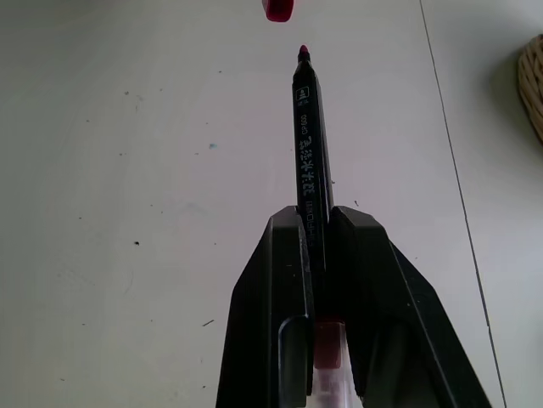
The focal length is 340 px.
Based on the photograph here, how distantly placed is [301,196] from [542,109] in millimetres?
330

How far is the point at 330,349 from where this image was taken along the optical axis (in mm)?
77

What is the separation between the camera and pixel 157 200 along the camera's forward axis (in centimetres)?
17.9

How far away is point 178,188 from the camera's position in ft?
0.61

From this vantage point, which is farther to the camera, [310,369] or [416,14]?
[416,14]

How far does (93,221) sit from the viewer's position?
164 millimetres

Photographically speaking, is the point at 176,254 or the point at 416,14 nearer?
the point at 176,254

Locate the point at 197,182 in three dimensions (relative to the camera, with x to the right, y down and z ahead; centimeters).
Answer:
(-4.0, -1.2, 19.1)

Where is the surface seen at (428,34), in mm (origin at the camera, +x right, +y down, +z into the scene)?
(170, -179, 350)

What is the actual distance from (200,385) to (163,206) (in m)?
0.09

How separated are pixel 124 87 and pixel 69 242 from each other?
95 millimetres

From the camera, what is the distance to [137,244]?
168mm

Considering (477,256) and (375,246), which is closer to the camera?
(375,246)

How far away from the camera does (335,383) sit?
3.00 inches

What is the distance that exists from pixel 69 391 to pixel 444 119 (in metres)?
0.34

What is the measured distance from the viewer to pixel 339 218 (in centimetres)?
8.3

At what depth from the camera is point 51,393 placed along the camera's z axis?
5.32 inches

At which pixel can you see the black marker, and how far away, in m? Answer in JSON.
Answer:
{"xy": [308, 154], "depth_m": 0.095}
